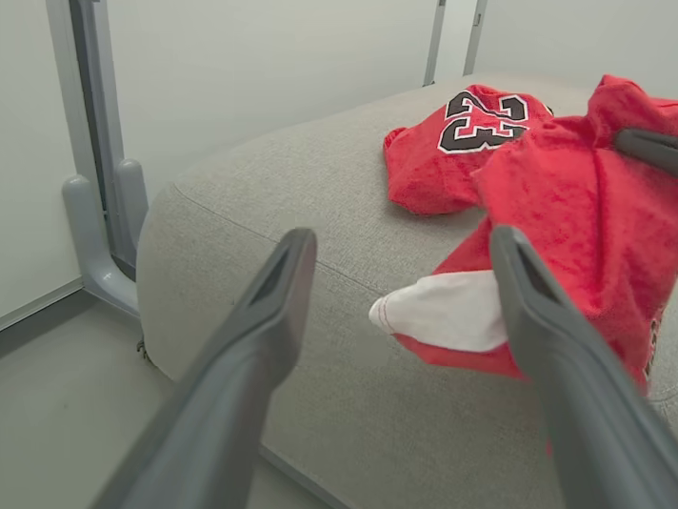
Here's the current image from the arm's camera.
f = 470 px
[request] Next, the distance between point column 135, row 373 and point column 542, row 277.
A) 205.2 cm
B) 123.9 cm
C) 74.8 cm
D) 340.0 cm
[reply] C)
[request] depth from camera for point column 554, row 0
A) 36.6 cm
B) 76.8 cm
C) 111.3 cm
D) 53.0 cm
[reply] C)
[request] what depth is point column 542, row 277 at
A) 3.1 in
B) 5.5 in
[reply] A)
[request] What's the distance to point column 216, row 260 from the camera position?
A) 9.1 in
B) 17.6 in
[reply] B)
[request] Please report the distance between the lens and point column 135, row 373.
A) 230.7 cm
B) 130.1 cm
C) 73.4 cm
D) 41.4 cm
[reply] C)
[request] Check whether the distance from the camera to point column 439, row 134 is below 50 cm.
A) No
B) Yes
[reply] B)
